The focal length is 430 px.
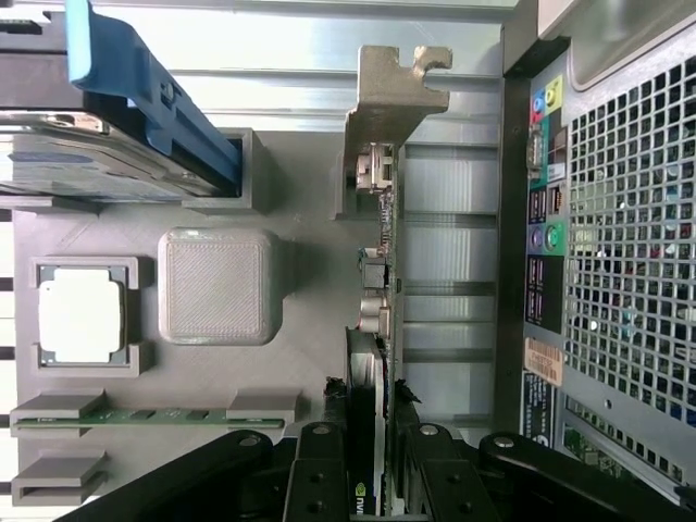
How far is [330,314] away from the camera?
0.807ft

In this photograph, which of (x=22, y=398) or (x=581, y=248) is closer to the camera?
(x=581, y=248)

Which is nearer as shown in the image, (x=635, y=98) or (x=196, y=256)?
(x=196, y=256)

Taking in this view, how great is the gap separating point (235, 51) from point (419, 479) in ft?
0.795

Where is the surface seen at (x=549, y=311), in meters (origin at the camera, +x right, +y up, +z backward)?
(0.100, -0.022, -0.210)

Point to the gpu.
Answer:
(377, 315)

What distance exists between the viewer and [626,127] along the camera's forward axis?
156mm

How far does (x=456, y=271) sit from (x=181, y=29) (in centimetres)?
21.1

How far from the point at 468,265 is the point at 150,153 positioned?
0.609 ft

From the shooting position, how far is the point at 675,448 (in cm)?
13.2

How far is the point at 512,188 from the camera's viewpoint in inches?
9.16

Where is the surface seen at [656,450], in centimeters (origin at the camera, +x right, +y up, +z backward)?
(10.2, -6.1, -14.0)

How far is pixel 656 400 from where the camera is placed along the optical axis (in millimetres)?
140

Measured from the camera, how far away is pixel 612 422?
0.161 metres

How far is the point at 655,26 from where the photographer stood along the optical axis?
0.160 metres

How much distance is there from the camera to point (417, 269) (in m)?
0.252

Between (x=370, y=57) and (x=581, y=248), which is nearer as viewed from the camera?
(x=370, y=57)

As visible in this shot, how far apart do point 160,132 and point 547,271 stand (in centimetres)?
18.4
